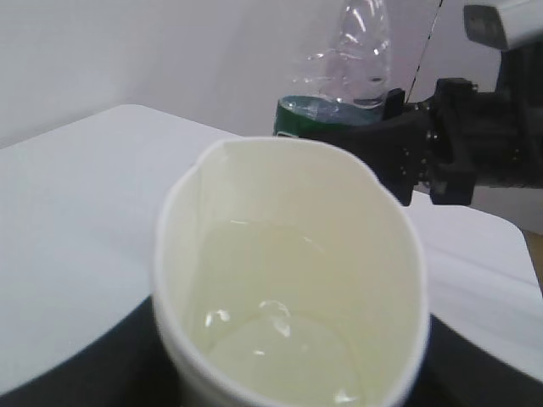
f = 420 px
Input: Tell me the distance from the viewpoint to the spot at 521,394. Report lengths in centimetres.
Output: Estimated at 6 centimetres.
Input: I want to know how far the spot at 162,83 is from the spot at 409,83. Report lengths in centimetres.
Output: Roughly 126 centimetres in a straight line.
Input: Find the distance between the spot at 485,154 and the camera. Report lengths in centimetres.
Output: The camera is 23 centimetres from the spot at 485,154.
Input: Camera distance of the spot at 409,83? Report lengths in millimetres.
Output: 1690 millimetres from the camera.
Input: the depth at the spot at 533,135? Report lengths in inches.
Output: The camera is 9 inches from the spot at 533,135.
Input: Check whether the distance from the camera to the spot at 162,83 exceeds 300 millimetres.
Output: yes
